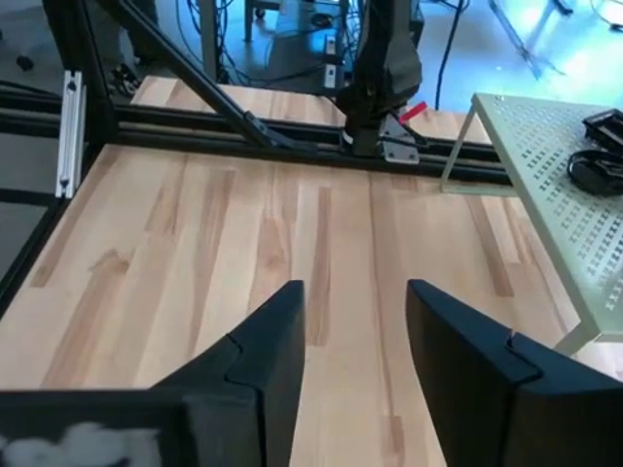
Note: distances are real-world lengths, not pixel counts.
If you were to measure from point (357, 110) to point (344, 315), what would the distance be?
0.266 m

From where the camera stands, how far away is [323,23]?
2.482 m

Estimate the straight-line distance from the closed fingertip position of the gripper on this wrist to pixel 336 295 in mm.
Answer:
359

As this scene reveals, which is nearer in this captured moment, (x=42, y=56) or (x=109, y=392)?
(x=109, y=392)

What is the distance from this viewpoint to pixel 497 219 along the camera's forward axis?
57.1 centimetres

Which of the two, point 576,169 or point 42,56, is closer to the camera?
point 576,169

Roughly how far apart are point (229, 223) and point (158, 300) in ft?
0.414

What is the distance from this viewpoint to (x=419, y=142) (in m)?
0.626

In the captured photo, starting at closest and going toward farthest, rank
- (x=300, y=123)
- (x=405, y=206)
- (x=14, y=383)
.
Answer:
(x=14, y=383), (x=405, y=206), (x=300, y=123)

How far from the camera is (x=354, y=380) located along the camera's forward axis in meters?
0.402

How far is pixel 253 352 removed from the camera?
0.224ft

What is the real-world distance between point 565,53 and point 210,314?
368.9 cm

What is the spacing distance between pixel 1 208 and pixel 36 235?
0.067 metres

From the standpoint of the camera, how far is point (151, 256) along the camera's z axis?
47.4cm

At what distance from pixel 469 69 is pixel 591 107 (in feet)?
8.410

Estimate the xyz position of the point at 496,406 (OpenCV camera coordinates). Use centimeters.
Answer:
(2.8, 2.6, 6.3)

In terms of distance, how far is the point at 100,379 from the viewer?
1.246 ft

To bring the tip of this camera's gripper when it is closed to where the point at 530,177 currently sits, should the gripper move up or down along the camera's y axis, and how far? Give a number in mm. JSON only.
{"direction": "up", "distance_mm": 72}

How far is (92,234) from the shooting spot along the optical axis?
0.486 metres

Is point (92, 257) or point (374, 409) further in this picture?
point (92, 257)

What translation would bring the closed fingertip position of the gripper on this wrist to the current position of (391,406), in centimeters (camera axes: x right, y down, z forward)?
(6.0, 14.3, 28.0)

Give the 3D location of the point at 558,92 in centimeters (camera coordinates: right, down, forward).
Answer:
(162.6, -92.5, 269.5)

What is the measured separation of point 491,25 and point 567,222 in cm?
366.0

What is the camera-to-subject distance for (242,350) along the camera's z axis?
6.9 centimetres

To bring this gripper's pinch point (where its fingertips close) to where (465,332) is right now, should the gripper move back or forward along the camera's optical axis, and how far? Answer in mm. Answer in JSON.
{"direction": "back", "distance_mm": 34}

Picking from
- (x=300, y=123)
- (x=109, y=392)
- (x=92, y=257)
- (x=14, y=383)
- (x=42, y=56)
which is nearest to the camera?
(x=109, y=392)

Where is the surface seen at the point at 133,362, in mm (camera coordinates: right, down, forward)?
(-164, 119, 393)
